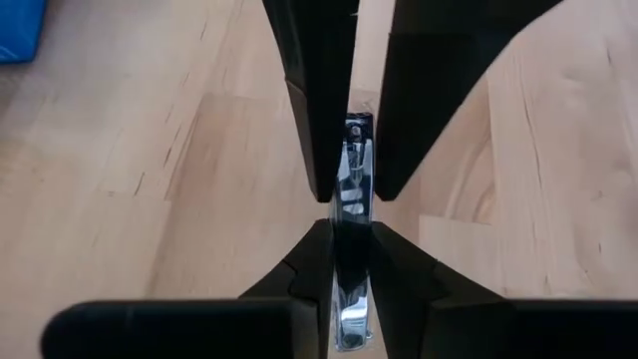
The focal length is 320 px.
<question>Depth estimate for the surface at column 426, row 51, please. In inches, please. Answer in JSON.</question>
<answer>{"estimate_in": 3.2}</answer>
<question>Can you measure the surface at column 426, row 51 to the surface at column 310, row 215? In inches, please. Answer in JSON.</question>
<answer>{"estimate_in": 4.6}</answer>
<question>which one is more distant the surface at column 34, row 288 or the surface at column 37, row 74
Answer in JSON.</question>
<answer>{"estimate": "surface at column 37, row 74"}</answer>
